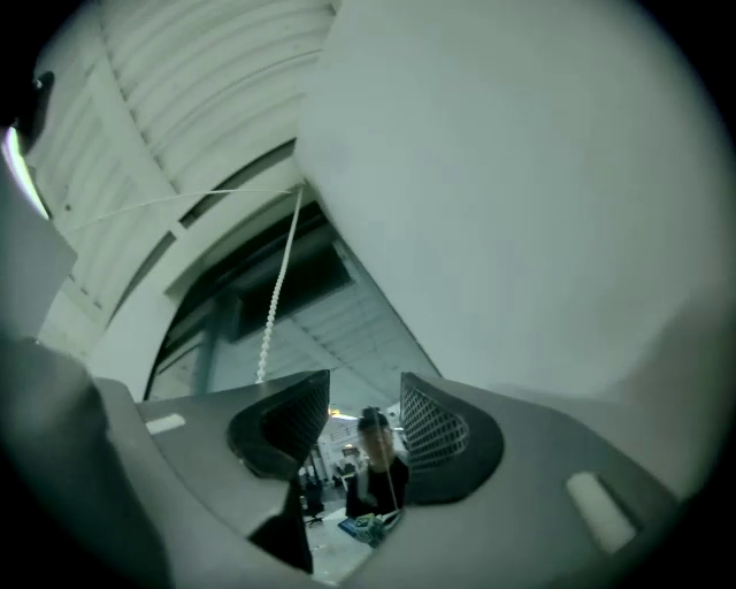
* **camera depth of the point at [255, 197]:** 76.3 cm
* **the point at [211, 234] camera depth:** 76.5 cm
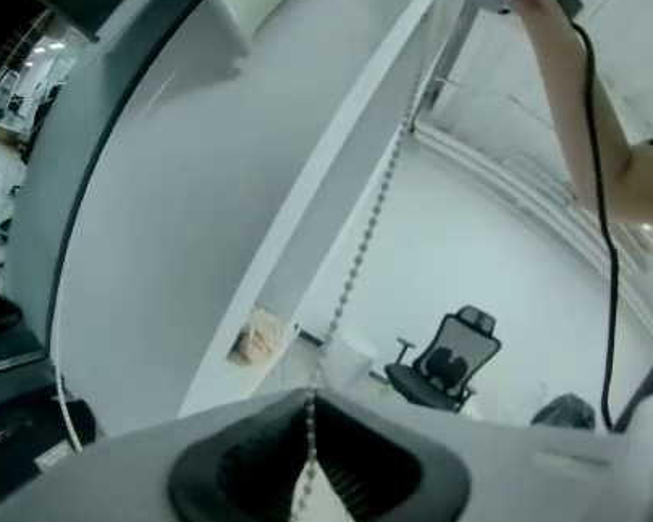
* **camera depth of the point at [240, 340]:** 84.5 cm
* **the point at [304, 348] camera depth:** 240.5 cm
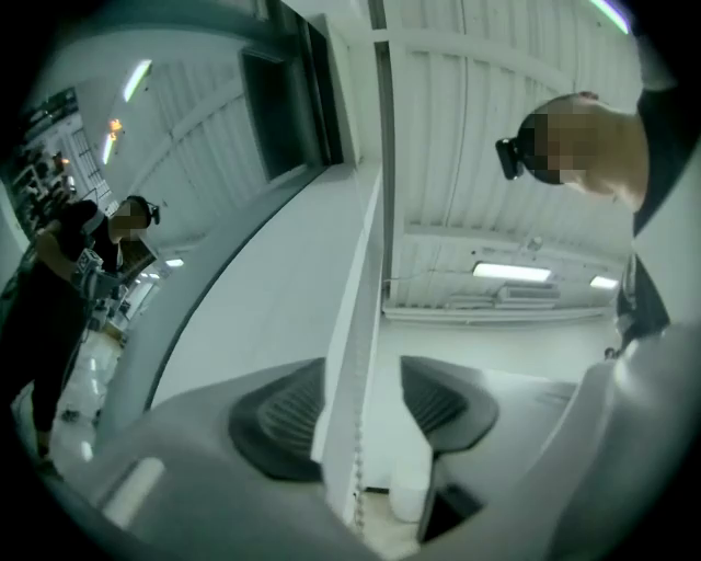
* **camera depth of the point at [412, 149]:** 110.7 cm
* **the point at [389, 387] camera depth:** 202.7 cm
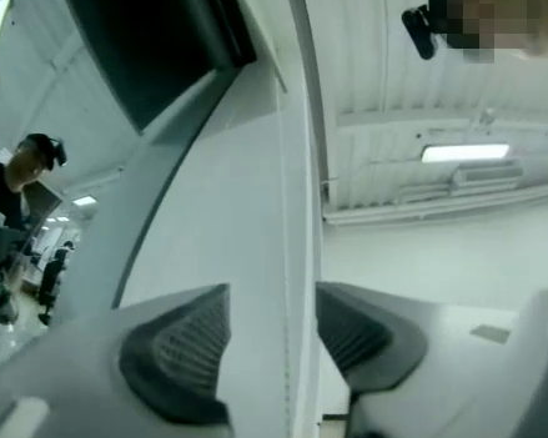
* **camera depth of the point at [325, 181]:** 207.5 cm
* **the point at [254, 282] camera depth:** 26.6 cm
